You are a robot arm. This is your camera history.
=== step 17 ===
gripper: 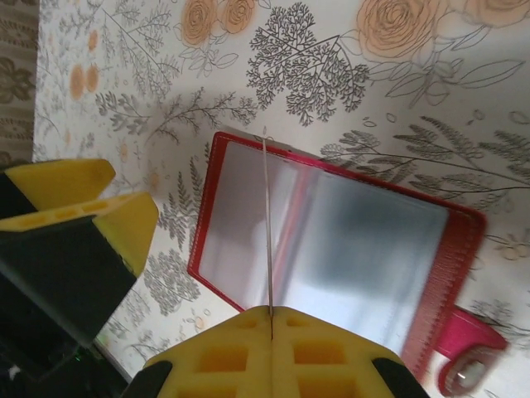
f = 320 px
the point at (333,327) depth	8 centimeters
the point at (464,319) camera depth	13 centimeters
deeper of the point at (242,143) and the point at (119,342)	the point at (119,342)
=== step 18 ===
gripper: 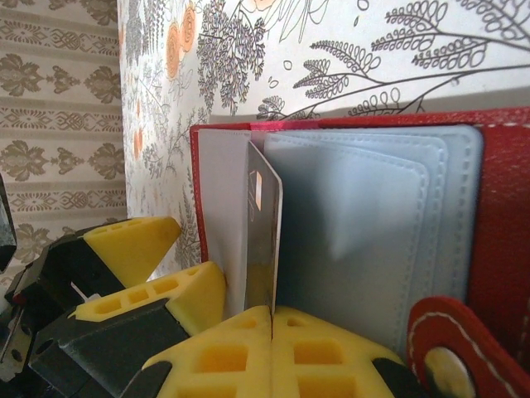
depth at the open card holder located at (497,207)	5 centimeters
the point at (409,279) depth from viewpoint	7 centimeters
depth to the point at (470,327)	5 centimeters
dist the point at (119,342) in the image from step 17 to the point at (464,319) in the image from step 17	31 centimeters
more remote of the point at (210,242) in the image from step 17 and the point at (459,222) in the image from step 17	the point at (210,242) in the image from step 17
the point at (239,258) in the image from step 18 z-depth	15 centimeters
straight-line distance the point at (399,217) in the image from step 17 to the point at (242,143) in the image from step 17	11 centimeters
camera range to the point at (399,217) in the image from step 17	14 centimeters
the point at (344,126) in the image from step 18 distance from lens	8 centimeters
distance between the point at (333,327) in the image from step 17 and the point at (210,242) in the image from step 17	16 centimeters
